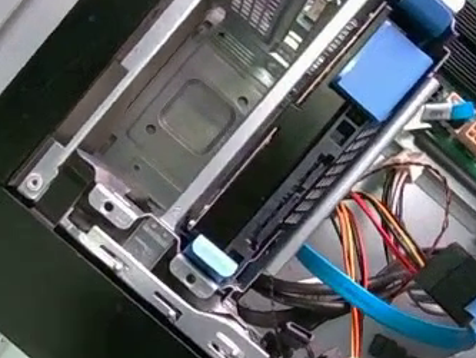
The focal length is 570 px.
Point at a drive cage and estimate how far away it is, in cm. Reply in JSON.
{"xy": [197, 116], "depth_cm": 34.0}
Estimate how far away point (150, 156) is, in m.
0.341
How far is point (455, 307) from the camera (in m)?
0.134
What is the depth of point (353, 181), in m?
0.195
